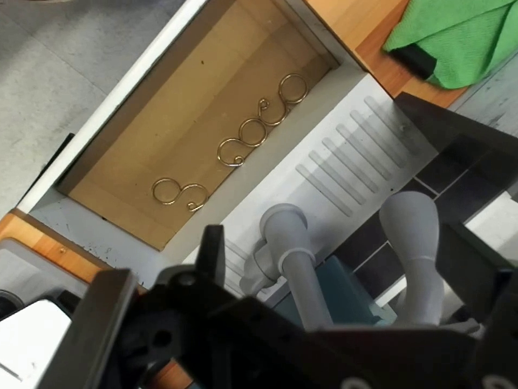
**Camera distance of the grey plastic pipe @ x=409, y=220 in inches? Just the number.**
9.8

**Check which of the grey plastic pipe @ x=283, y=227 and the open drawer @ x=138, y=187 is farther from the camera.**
open drawer

